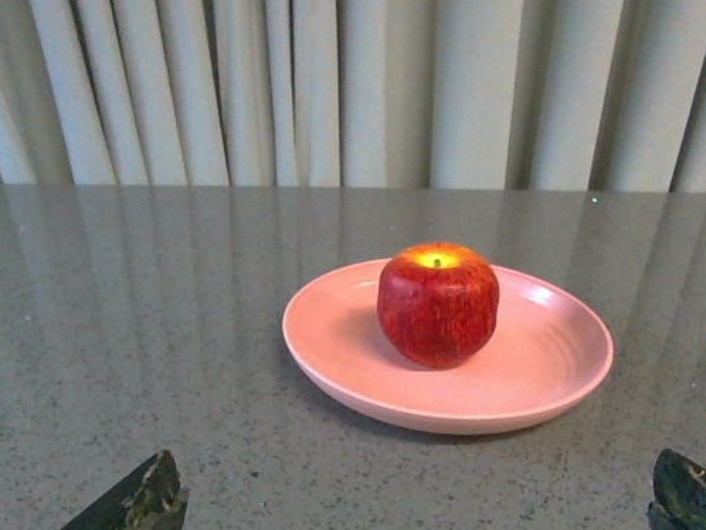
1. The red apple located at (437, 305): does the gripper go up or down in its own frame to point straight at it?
Down
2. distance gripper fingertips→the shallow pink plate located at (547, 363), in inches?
Approximately 10.5 inches
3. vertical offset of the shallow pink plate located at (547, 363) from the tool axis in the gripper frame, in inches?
Down: 4.6 inches
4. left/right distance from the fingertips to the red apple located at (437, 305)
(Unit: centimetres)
Right: 3.5 centimetres
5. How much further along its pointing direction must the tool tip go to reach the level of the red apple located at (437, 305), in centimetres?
Approximately 19.5 centimetres
